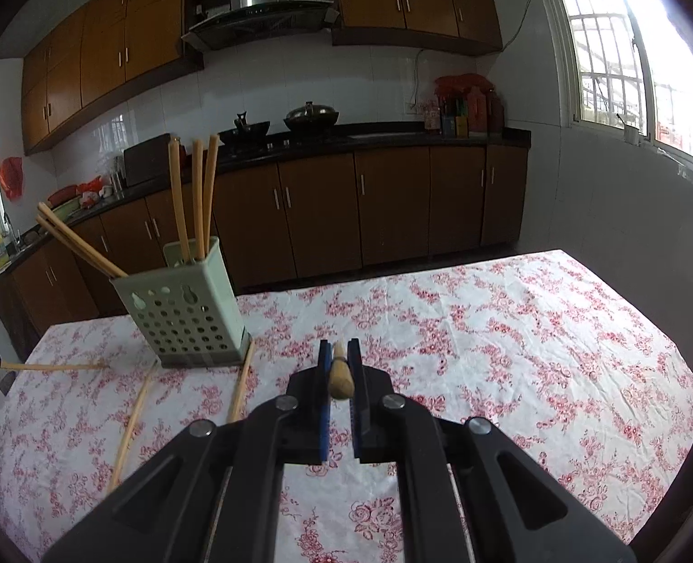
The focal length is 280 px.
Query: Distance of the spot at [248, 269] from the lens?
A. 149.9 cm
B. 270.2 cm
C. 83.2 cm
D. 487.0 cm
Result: A. 149.9 cm
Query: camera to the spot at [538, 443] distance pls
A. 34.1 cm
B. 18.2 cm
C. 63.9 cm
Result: B. 18.2 cm
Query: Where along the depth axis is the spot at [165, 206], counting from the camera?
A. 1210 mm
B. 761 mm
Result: A. 1210 mm
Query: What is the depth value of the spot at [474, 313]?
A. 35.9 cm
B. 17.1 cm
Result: A. 35.9 cm
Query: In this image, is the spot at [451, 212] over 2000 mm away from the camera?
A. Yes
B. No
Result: B. No
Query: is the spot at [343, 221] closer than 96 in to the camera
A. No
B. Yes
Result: B. Yes
